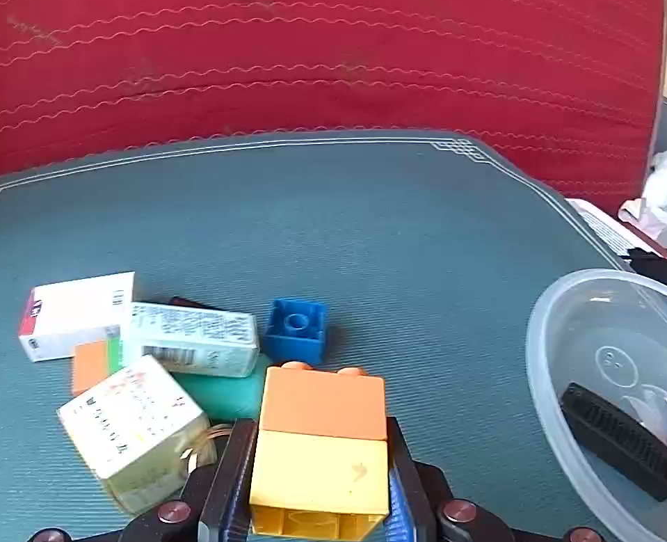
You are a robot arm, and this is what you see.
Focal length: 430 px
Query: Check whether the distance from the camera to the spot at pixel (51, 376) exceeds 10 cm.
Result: Yes
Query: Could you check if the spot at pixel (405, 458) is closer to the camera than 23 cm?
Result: Yes
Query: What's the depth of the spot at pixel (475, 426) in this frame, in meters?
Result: Its depth is about 0.208 m.
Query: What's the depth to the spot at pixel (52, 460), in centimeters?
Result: Its depth is about 16.5 cm.
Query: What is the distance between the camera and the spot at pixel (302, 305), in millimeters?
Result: It's roughly 244 mm from the lens.
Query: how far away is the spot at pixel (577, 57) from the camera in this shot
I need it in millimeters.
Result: Its depth is about 721 mm.
